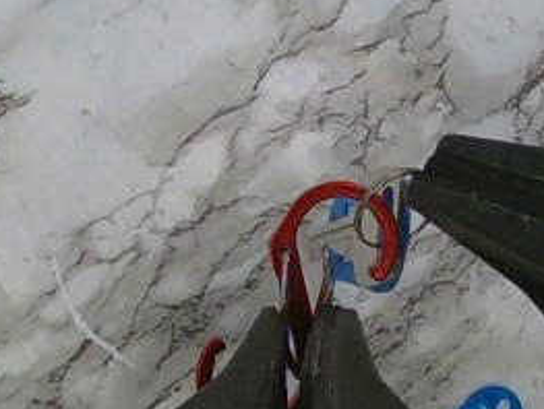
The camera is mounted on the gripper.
The additional distance from the camera to the spot at pixel (x=149, y=11), beyond the spot at pixel (x=518, y=269), is one hundred twenty-five millimetres.
Of the spot at pixel (x=309, y=335) and the spot at pixel (x=170, y=139), the shallower in depth is the spot at pixel (x=309, y=335).
Along the camera's viewing axis, the spot at pixel (x=538, y=364) is two hundred seventy-eight millimetres out.
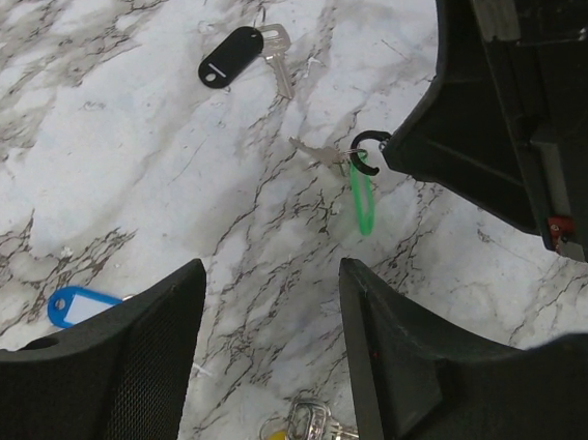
The additional distance from the camera to the spot at pixel (x=4, y=164), beyond the spot at pixel (x=88, y=376), is one hundred sixty-eight millimetres.
Along the camera's viewing axis, the spot at pixel (x=228, y=230) is two hundred twenty-eight millimetres out.
